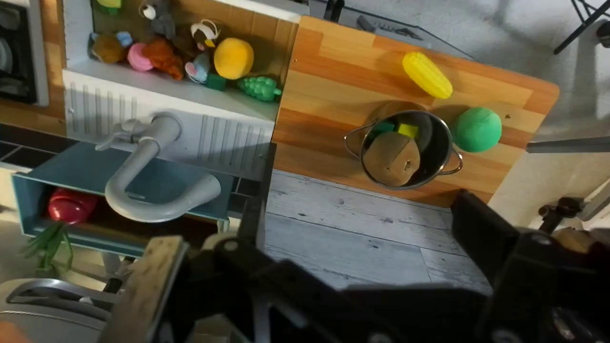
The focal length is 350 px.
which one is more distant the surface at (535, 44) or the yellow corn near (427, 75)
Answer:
surface at (535, 44)
